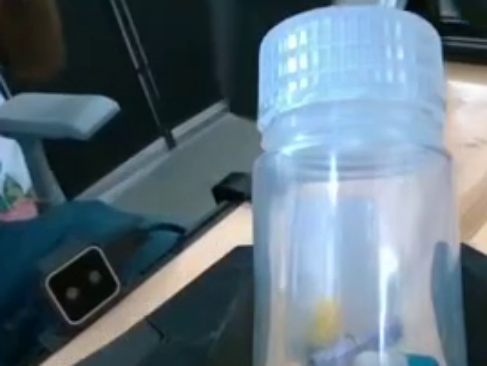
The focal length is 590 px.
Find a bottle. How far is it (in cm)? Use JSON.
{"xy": [357, 359], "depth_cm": 8.2}
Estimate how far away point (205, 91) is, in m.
2.630
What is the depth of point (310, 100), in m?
0.094
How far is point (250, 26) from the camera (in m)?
0.121
